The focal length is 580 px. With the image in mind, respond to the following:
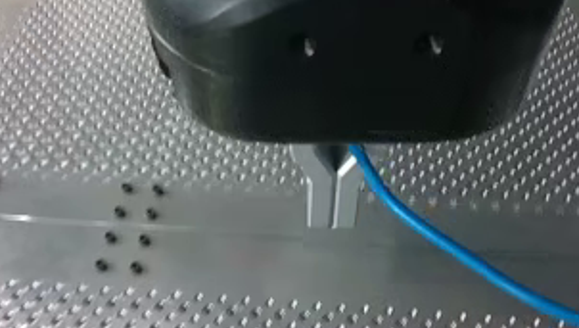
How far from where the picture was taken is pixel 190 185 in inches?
22.65

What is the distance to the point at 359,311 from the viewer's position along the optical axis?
481 mm

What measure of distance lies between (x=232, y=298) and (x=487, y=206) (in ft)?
0.86

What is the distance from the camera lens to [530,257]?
0.52 metres

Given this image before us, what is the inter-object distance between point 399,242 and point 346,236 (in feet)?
0.16

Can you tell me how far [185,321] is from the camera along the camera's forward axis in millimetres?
470

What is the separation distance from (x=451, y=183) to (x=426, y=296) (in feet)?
0.45

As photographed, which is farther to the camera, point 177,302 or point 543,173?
point 543,173

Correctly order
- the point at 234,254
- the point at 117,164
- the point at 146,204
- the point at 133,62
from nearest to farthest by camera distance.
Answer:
the point at 234,254 → the point at 146,204 → the point at 117,164 → the point at 133,62

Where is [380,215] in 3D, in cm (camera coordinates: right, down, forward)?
(8.7, 4.9, 55.2)

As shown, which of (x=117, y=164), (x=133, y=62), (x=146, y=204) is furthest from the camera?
(x=133, y=62)

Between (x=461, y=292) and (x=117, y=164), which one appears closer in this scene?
(x=461, y=292)

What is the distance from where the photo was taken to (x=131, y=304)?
18.99 inches

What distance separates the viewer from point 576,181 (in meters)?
0.59

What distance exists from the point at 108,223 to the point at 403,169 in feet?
0.96

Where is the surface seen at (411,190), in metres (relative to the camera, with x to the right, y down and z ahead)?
(0.120, 0.027, 0.574)

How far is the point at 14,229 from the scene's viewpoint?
0.53 metres

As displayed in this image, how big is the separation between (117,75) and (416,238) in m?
0.40

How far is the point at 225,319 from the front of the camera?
47.3 centimetres

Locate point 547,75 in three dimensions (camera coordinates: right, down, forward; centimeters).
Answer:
(30.6, -10.4, 70.2)

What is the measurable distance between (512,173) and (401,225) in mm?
138

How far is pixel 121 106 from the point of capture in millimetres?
654

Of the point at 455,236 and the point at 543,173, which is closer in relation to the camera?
the point at 455,236
